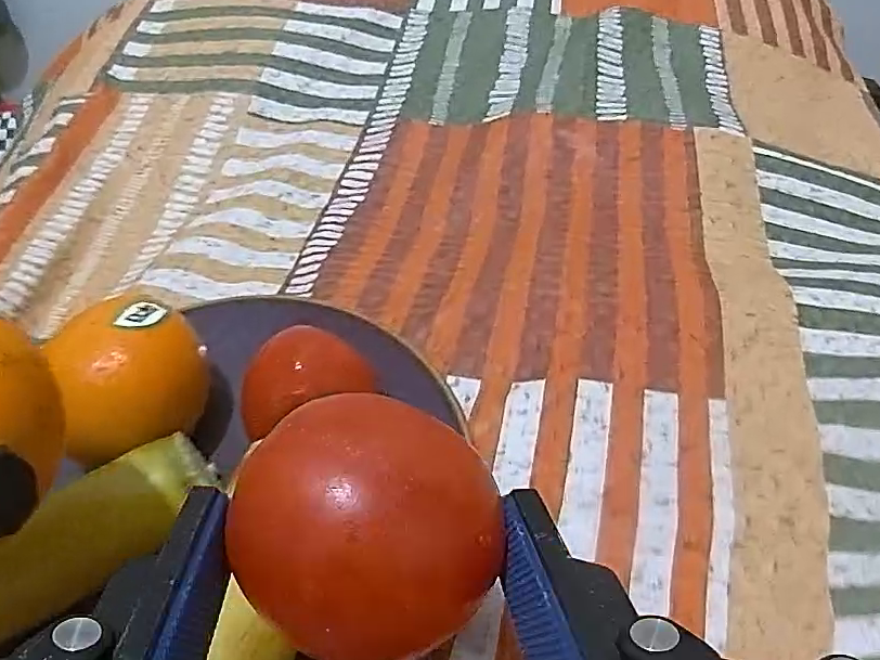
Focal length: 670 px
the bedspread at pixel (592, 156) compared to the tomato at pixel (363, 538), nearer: tomato
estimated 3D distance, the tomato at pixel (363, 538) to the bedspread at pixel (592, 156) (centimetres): 27.9
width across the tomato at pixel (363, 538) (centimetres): 4.5
